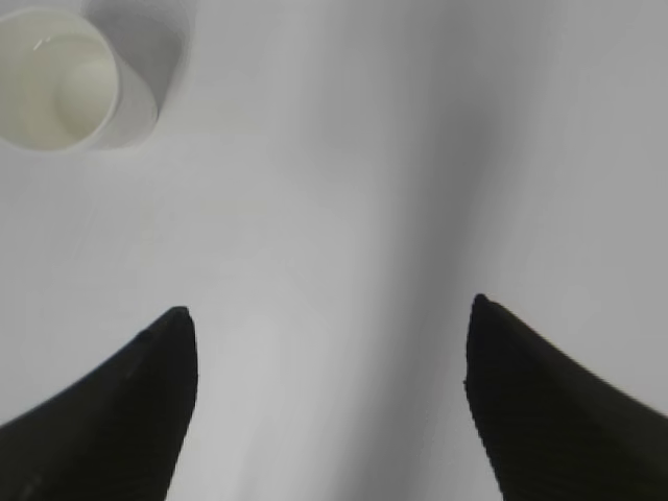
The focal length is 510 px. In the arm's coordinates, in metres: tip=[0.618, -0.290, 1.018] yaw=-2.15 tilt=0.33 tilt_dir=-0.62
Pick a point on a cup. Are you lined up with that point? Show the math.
Cup: pixel (73, 96)
Where the gripper would land: (320, 236)
Error right in the picture: about -0.158 m
Error up in the picture: about 0.092 m
Picture right, in the arm's axes = (cos(yaw), sin(yaw)) = (cos(-2.15), sin(-2.15)) = (-0.547, -0.837)
Picture up, in the arm's axes = (-sin(yaw), cos(yaw)) = (0.837, -0.547)
Move = error right * picture right + error up * picture up = -0.158 * (-0.547, -0.837) + 0.092 * (0.837, -0.547) = (0.163, 0.082) m
New position = tip + move = (0.618, -0.290) + (0.163, 0.082) = (0.781, -0.208) m
Length of the move = sqrt(0.163^2 + 0.082^2) = 0.182 m
Lined up (within 0.02 m)? 0.182 >= 0.02, so no
